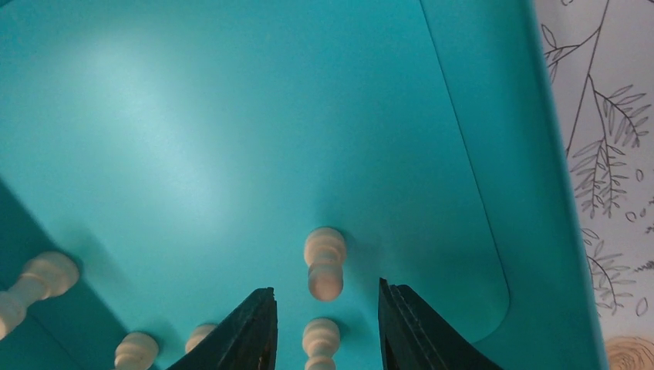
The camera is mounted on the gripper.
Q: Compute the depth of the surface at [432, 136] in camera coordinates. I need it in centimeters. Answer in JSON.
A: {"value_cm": 11.3}
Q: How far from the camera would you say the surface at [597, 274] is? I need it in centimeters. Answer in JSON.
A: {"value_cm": 13.5}
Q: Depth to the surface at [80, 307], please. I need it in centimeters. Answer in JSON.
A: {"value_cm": 13.6}
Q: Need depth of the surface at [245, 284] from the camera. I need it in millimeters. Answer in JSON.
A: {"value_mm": 133}
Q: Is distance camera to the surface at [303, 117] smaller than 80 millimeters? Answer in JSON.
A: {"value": false}
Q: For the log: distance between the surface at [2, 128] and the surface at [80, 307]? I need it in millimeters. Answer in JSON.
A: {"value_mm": 75}
